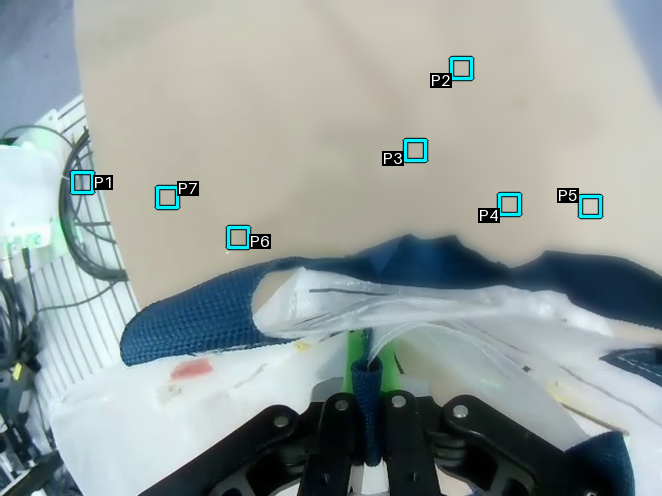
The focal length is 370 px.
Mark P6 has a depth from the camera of 0.326 meters.
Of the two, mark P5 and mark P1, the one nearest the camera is mark P5.
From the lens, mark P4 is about 0.305 meters away.
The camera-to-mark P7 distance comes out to 0.327 meters.
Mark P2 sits 0.296 meters from the camera.
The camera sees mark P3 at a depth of 0.307 meters.
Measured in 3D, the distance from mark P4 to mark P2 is 0.130 meters.
